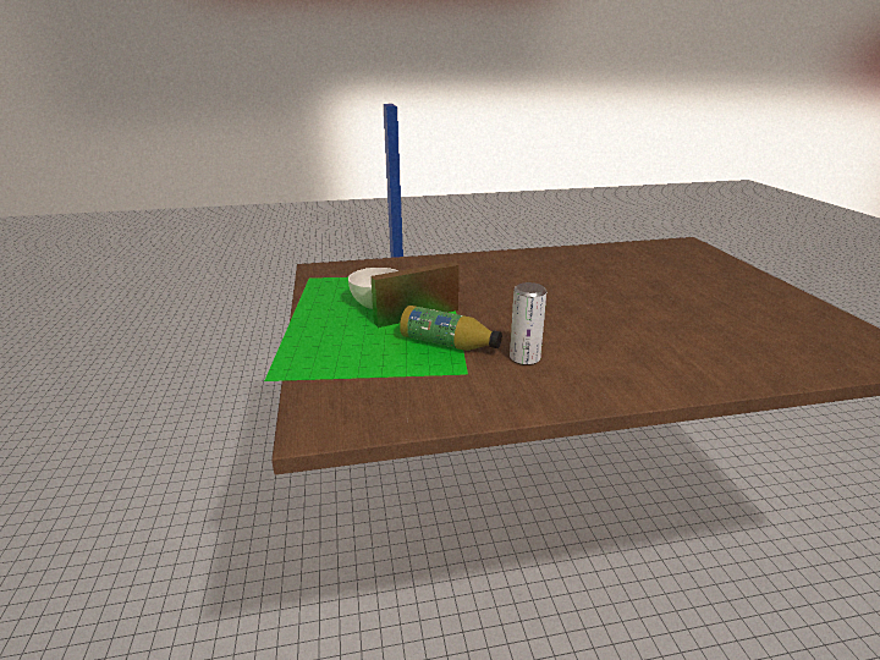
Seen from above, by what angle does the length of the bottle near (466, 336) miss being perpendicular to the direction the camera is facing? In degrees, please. 25
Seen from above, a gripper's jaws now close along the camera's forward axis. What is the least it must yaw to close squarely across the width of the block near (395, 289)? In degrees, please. 26
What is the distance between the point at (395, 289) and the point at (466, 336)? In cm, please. 18.6
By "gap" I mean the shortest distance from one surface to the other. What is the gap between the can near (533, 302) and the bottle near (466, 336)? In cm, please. 1.9
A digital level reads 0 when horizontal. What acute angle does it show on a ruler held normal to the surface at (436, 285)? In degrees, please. 0
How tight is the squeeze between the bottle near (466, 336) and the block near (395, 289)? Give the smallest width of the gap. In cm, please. 3.7
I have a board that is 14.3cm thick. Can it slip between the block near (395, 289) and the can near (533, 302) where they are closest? yes
